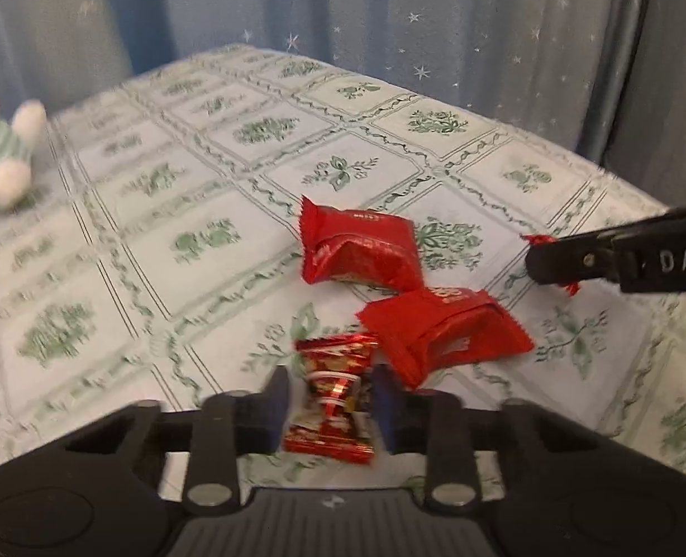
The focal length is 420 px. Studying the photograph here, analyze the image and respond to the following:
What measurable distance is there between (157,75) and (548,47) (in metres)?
0.91

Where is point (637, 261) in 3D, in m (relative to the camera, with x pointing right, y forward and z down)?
(0.095, 0.110, -0.005)

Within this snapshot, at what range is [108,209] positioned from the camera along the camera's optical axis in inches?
9.91

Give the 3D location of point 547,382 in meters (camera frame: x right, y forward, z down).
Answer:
(0.092, 0.167, 0.047)

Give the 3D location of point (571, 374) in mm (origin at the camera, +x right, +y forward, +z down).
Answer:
(106, 169, 44)

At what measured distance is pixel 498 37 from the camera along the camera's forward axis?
32.60 inches

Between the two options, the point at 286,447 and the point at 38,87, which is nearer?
the point at 286,447

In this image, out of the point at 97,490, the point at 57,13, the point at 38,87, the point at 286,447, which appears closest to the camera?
the point at 97,490

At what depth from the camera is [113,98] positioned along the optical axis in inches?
16.02

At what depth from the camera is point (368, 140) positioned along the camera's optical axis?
0.30m

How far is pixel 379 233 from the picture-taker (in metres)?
0.19

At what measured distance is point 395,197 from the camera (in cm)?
25.2

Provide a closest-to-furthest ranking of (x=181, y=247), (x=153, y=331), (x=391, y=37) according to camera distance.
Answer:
(x=153, y=331) → (x=181, y=247) → (x=391, y=37)

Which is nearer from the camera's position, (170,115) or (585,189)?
(585,189)

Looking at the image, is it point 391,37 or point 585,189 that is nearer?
point 585,189

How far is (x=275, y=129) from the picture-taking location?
12.41 inches

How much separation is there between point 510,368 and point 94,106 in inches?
19.59

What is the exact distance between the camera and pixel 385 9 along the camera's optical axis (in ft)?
2.04

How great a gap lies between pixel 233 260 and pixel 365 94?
222 millimetres

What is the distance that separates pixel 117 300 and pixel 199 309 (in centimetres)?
5.0

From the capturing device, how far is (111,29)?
0.39m

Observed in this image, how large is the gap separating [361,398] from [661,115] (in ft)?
3.67

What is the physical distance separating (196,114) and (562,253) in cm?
32.6
